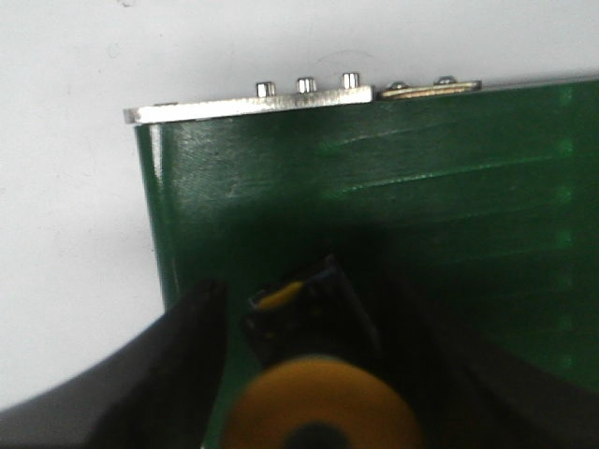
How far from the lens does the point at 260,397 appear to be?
9.0 cm

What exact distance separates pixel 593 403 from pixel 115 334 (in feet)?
0.722

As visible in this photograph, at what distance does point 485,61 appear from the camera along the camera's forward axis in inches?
8.14

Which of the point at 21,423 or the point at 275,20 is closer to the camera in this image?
the point at 21,423

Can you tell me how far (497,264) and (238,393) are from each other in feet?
0.321

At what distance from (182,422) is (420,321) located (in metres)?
0.053

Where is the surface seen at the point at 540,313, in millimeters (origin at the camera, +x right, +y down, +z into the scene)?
(81, 37, 156)

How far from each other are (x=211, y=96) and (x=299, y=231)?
0.093 meters

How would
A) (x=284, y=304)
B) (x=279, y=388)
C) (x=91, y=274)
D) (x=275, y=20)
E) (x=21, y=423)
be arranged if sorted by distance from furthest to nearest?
(x=91, y=274) > (x=275, y=20) > (x=284, y=304) > (x=279, y=388) > (x=21, y=423)

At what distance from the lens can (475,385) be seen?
2.95 inches

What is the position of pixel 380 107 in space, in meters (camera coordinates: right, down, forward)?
(0.025, -0.030, 0.143)

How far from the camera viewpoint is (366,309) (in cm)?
15.5

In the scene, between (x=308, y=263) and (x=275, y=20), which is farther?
(x=275, y=20)

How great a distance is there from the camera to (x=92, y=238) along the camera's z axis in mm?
225

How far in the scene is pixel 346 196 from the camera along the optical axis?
0.489 ft

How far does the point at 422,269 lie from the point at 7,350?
8.47 inches

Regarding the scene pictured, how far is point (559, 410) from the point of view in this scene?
0.212 ft

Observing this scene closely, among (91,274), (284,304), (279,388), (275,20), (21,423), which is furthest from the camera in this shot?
(91,274)

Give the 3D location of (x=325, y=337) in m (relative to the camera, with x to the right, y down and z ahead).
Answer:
(0.007, 0.037, 0.129)

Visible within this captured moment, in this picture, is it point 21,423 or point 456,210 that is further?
point 456,210

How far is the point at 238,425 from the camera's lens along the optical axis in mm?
89

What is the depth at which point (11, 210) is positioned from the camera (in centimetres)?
22.3

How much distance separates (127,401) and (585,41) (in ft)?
0.746
